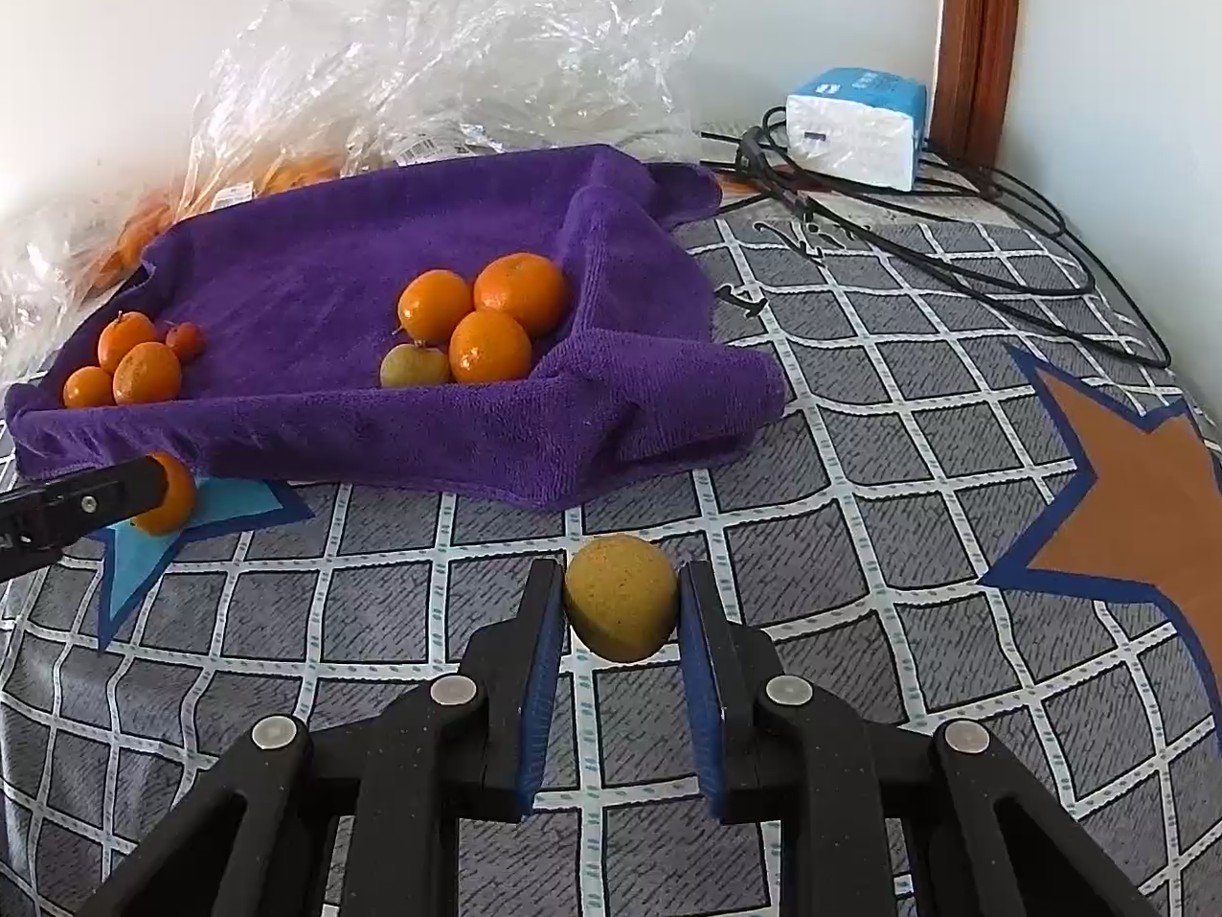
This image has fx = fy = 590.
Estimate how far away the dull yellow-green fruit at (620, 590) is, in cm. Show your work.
True size ~ 2.5 cm
Endpoints: (620, 534), (620, 661)
Size in the image = 661 - 534 = 127 px
Distance = focal length * true size / size in the image = 590 * 2.5 / 127 = 11.6 cm
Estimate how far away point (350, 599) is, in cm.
16.8
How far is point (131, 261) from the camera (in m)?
0.372
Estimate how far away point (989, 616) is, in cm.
14.2
